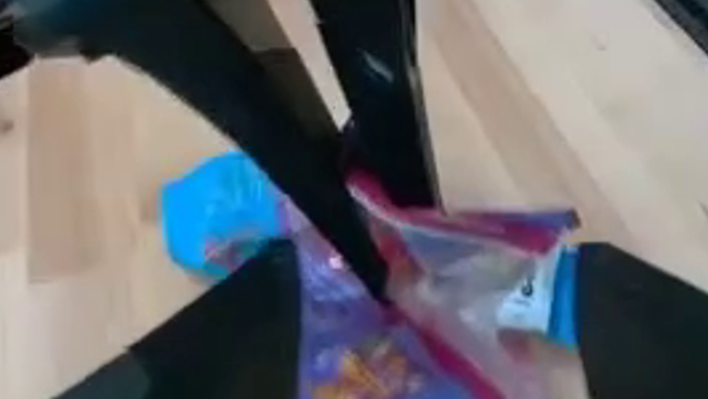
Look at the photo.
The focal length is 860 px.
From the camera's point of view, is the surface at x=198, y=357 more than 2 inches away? yes
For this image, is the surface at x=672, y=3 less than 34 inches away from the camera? yes
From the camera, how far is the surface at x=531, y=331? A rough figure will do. 11 inches
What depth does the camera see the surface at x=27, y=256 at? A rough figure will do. 13 inches
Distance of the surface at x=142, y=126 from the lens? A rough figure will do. 14 inches
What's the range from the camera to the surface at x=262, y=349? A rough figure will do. 3 inches
